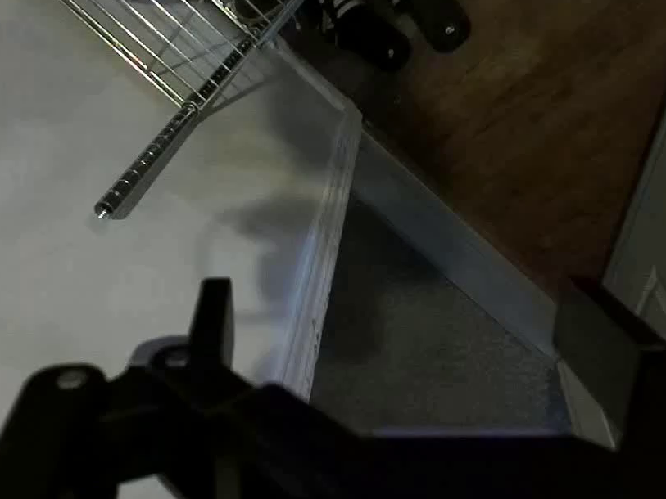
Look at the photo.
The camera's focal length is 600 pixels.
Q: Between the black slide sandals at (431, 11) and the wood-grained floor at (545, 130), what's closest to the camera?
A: the black slide sandals
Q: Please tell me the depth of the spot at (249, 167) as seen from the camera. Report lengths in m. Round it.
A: approx. 0.94 m
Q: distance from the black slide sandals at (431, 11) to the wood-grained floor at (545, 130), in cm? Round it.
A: approx. 45 cm
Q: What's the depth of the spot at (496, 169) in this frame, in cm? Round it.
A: approx. 160 cm
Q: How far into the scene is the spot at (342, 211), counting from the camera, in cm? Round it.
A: approx. 107 cm
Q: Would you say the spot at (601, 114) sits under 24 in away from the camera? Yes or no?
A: no
